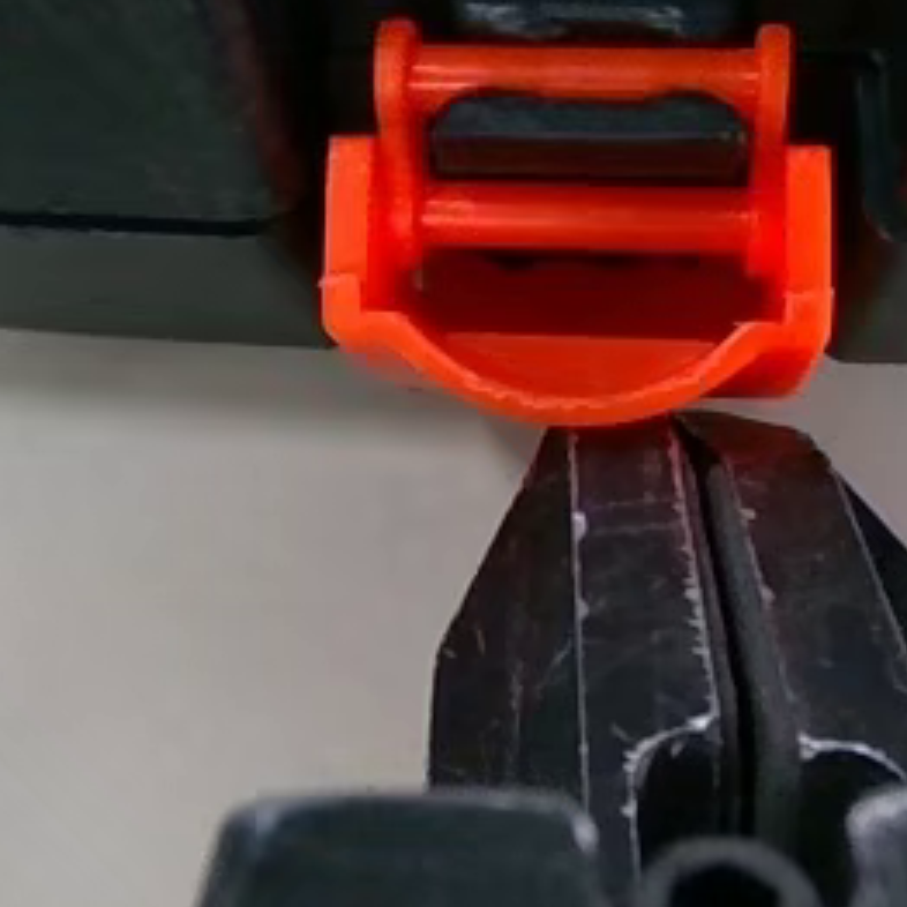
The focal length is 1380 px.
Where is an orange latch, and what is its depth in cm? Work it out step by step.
Position in the image: (545, 302)
Endpoints: (327, 221), (829, 226)
Size in pixels = √((829 − 327)² + (226 − 221)²) = 502 px
Actual size ≈ 2.6 cm
Depth = focal length × actual size ÷ size in pixels = 1380 × 2.6 ÷ 502 = 7.1 cm
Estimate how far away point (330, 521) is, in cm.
10.3
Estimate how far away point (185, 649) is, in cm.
10.1
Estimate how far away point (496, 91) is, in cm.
7.1
